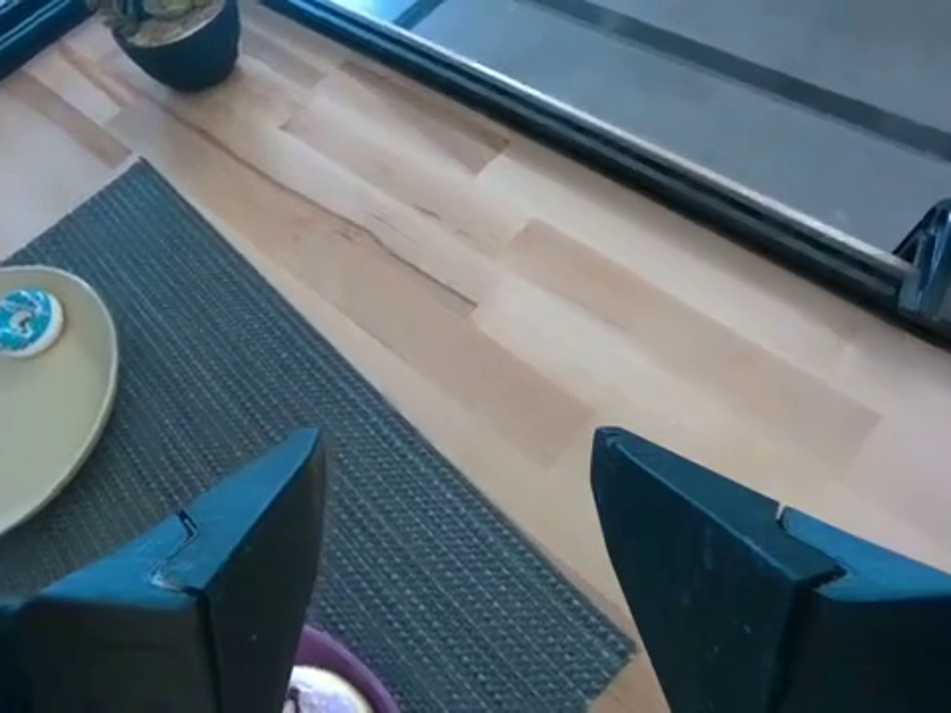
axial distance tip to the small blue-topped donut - 31.1 centimeters
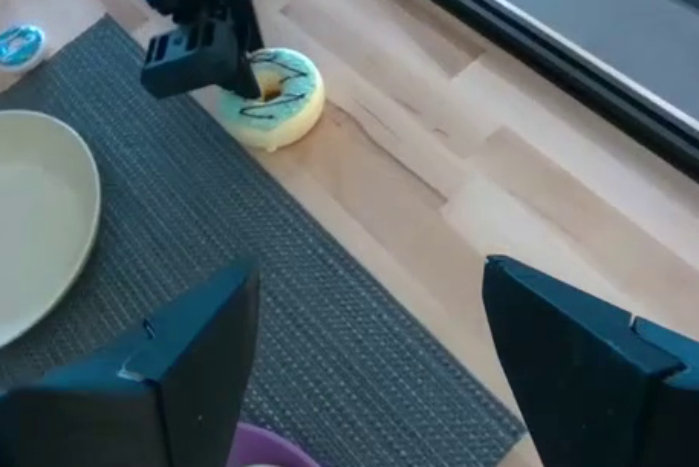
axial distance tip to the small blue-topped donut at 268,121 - 26.4 centimeters
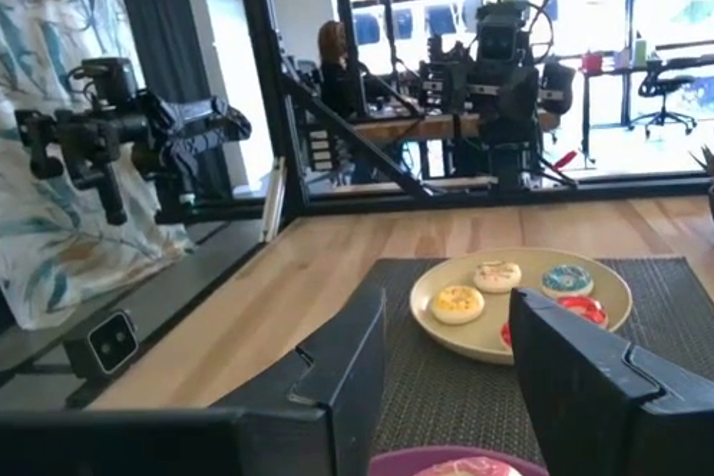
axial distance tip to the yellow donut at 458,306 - 29.1 centimeters
